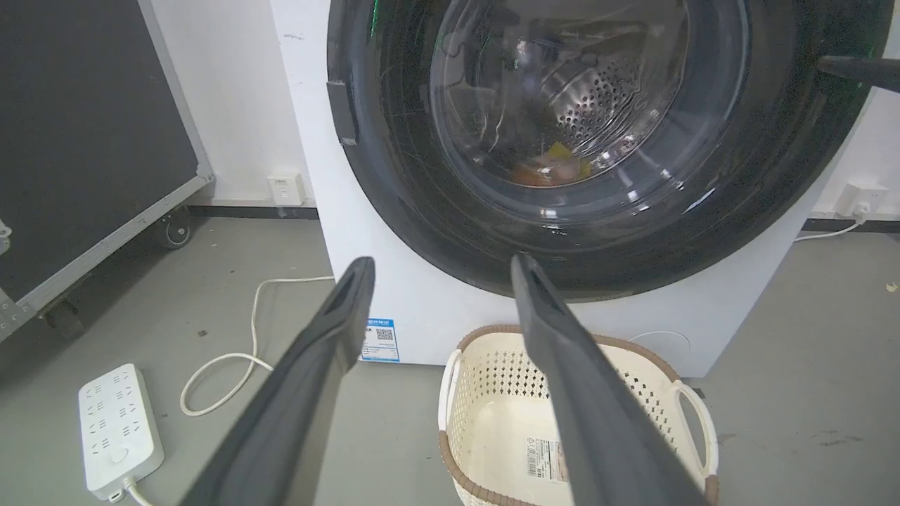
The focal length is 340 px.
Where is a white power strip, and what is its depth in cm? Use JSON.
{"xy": [120, 436], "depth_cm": 52.3}
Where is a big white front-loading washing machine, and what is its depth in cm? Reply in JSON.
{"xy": [601, 134], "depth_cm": 40.5}
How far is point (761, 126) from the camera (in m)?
0.323
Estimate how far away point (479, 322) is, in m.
0.546
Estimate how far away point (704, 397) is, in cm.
58.4
